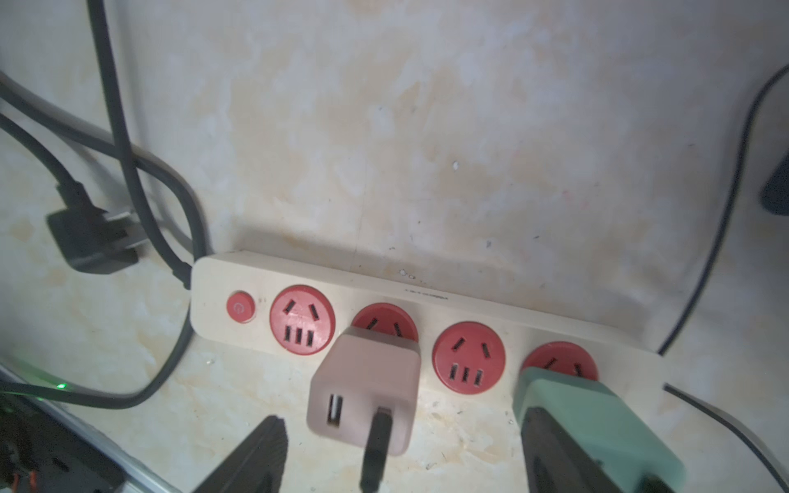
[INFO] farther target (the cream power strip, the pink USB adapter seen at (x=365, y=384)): cream power strip
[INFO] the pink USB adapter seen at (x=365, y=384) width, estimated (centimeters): 4.0
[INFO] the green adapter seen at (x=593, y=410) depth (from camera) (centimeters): 11.2
